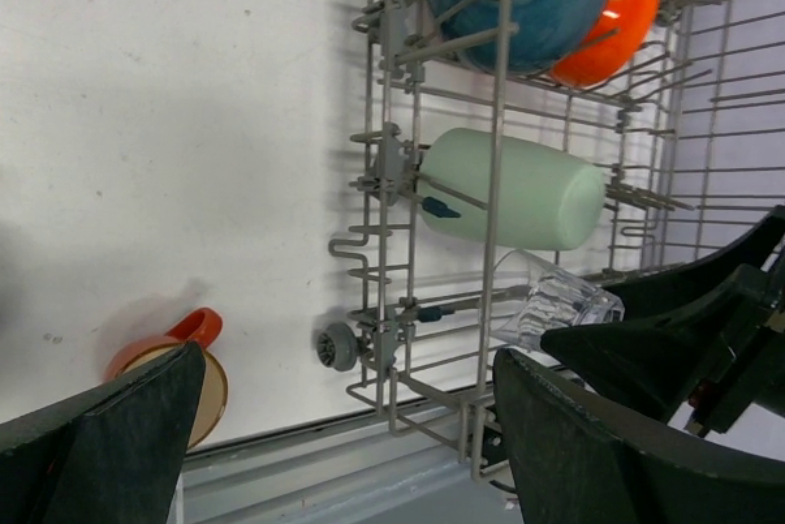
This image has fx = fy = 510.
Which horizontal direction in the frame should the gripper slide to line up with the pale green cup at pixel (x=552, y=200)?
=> Right.
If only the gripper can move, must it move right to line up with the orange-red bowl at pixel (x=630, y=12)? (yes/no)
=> Yes.
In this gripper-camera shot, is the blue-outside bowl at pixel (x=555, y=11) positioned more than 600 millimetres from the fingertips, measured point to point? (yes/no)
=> No.
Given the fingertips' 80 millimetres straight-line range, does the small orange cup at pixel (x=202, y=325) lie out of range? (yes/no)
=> Yes.
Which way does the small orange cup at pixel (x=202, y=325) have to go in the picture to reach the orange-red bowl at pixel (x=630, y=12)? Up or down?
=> Up.
